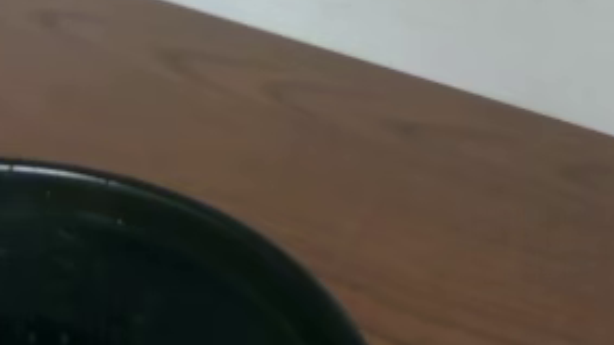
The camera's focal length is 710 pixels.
Relative to the camera, is point <220, 259> farther off than point <456, 14>? Write 1 for yes and 0 for no.
Answer: 0
Relative to the camera, is point <85, 83> farther off than point <57, 272>? Write 1 for yes and 0 for no.
Answer: 1
Relative to the camera, is point <352, 1> farther off than point <387, 135>? Write 1 for yes and 0 for no.
Answer: 1
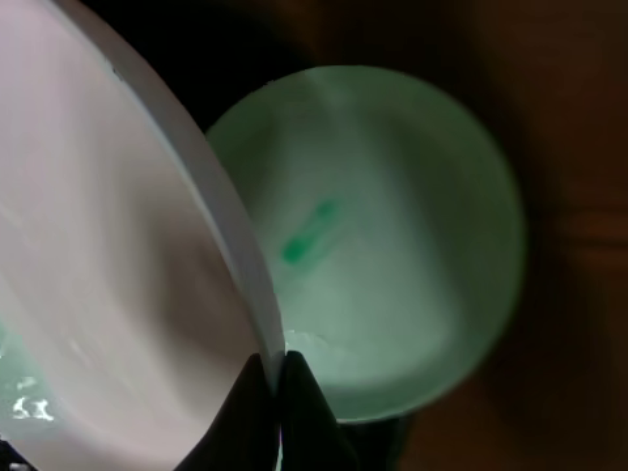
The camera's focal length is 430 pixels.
Relative to the camera, is point <610, 404> farther off than point <433, 418>? Write 1 for yes and 0 for no.
Answer: 1
Relative to the camera, is point <401, 308> farther off than point <30, 420>? Write 1 for yes and 0 for no.
Answer: 1
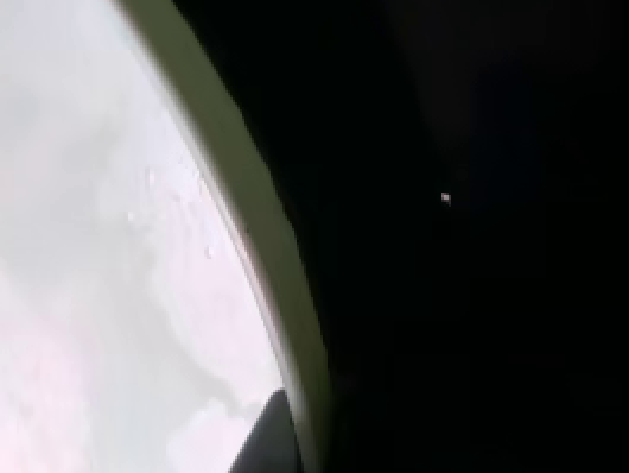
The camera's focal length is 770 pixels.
Relative to the camera, is point <556, 5> farther off than point <207, 462>? Write 1 for yes and 0 for no.
Answer: 0
Relative to the camera, is point <10, 338> farther off than point <1, 5>? Write 1 for yes and 0 for no.
Answer: 1
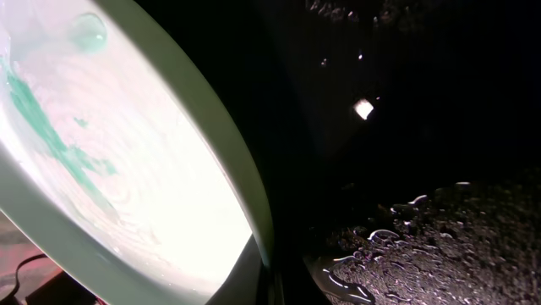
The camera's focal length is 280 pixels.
Relative to the camera, is point <37, 172> farther off than point <189, 186>? Write 1 for yes and 0 for no.
Answer: 1
Relative to the camera, is point <29, 41> farther off than point <51, 177>? Write 1 for yes and 0 for no.
Answer: 0
